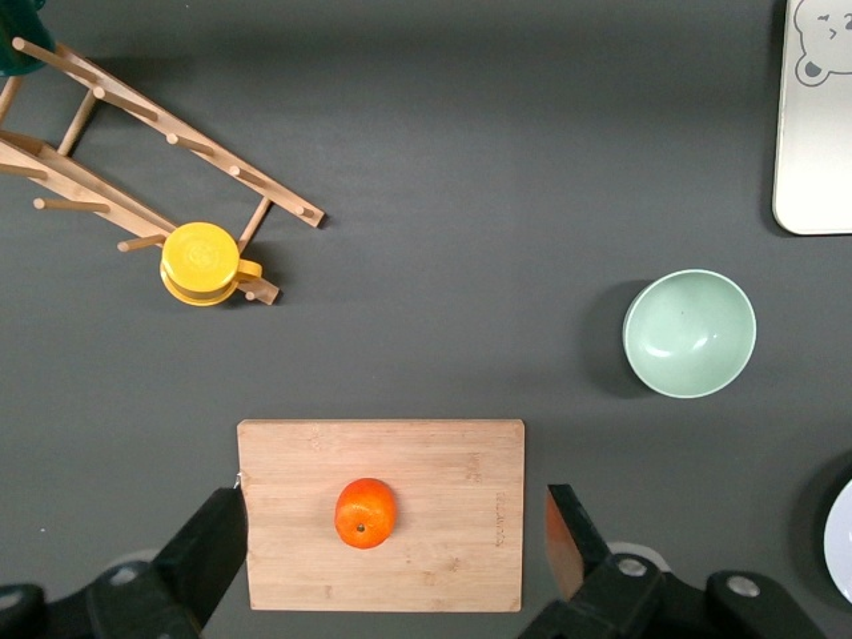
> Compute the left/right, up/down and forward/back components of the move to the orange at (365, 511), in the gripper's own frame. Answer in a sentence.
The gripper should go 6.0 centimetres to the left, 17.1 centimetres down and 37.4 centimetres forward.
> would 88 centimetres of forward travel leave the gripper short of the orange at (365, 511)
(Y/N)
N.
